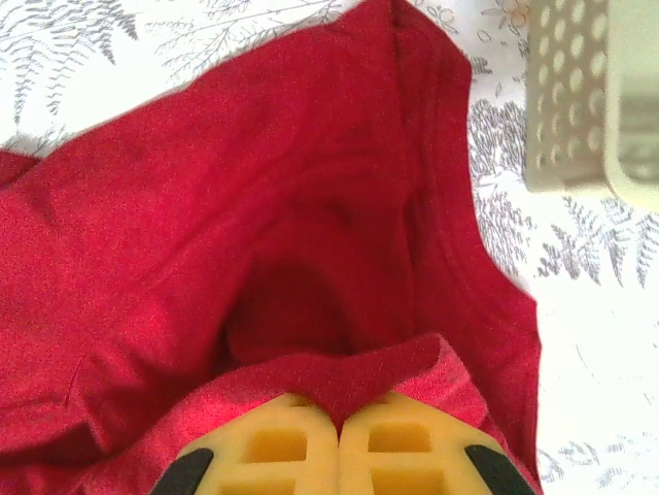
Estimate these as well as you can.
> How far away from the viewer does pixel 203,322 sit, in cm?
22.3 cm
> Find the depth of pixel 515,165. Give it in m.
0.229 m
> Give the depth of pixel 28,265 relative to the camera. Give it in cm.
21.0 cm
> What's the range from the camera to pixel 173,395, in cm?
22.4 cm
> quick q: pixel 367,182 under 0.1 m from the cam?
no
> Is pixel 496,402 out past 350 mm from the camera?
no
